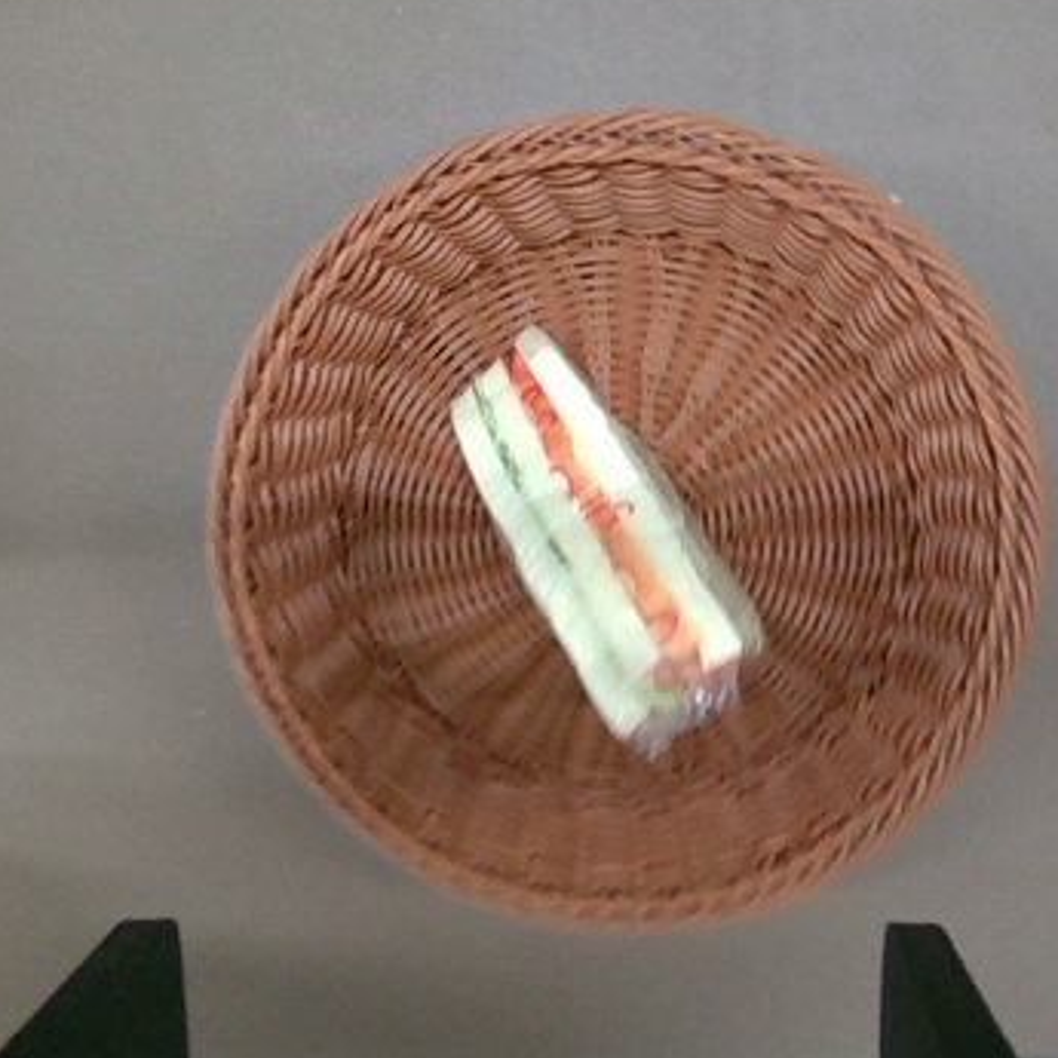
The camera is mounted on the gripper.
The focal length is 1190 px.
Question: How much is the width of the round reddish-brown wicker basket, in cm? Answer in a sentence.
Answer: To fit around the round reddish-brown wicker basket, the fingers should spread 28.9 cm.

Question: I'd like to know which is nearer the camera: the sandwich or the round reddish-brown wicker basket. Answer in a sentence.
Answer: In the comparison between the sandwich and the round reddish-brown wicker basket, the closer to the camera is the sandwich.

Question: How wide is the sandwich, so I know how far to open the claw, in cm? Answer in a sentence.
Answer: The physical width of the sandwich comes out to 5.6 cm.

